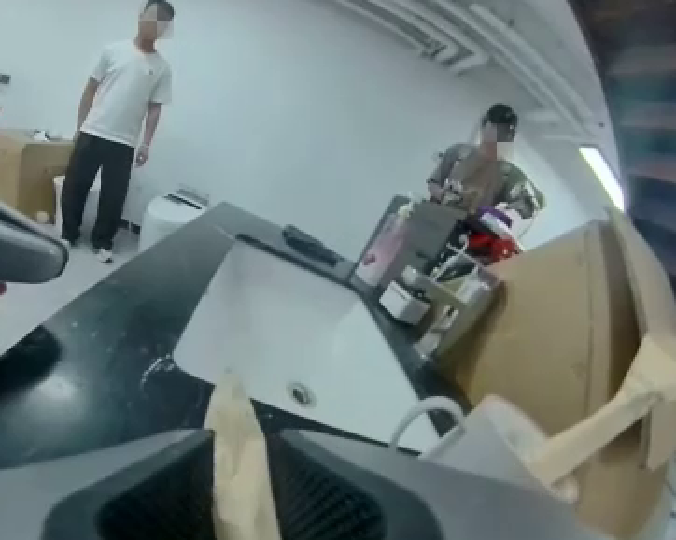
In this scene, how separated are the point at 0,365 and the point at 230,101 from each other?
7.959 feet

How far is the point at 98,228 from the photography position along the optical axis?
145.1cm

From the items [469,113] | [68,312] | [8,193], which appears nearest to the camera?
[68,312]

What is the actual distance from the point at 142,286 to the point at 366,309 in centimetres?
45.3

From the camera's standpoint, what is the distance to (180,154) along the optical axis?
1983 millimetres

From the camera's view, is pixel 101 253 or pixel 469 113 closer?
pixel 101 253

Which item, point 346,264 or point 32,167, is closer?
point 346,264

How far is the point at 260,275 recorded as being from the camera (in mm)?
559

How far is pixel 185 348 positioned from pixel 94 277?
174.8cm

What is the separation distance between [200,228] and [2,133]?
2.162 metres

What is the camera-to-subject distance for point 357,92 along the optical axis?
216.9cm

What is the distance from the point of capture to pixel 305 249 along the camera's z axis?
2.380 feet

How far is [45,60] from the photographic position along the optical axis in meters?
1.276

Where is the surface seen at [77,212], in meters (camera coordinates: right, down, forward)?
(-1.660, -0.428, 1.312)

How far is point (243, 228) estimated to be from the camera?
591 millimetres

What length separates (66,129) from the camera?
61.13 inches

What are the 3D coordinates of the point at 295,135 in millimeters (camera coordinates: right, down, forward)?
(-294, -1090, 2172)
